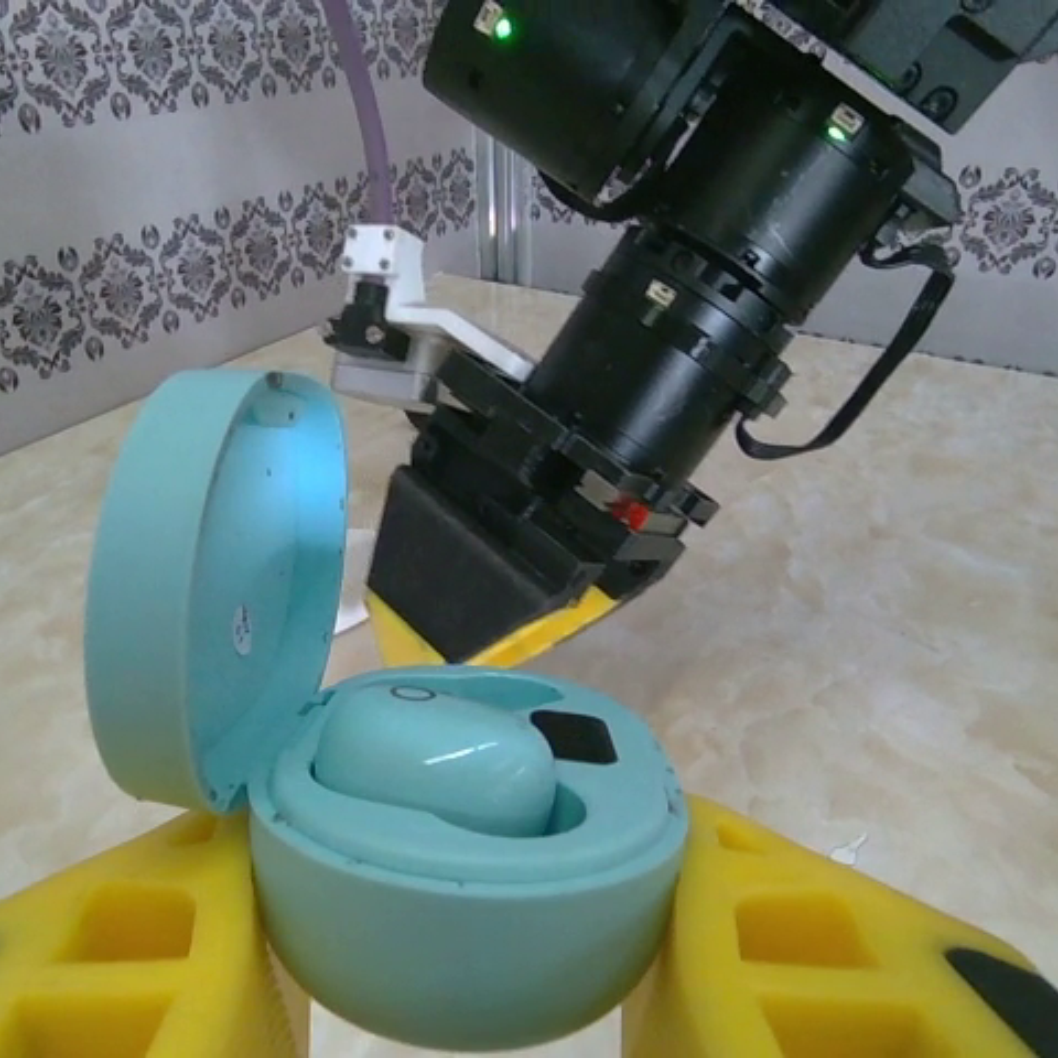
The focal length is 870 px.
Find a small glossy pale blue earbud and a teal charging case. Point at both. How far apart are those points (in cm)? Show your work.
Small glossy pale blue earbud: at (468, 761), depth: about 7.0 cm
Teal charging case: at (455, 924), depth: about 6.1 cm
Offset across the image: about 0.9 cm
Depth offset = 7.0 - 6.1 = 0.9 cm
Straight-line distance = sqrt(offset across the image^2 + depth offset^2) = sqrt(0.9^2 + 0.9^2) = 1.3 cm
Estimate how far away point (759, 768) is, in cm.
28.5
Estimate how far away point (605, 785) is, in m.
0.076
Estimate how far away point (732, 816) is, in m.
0.081
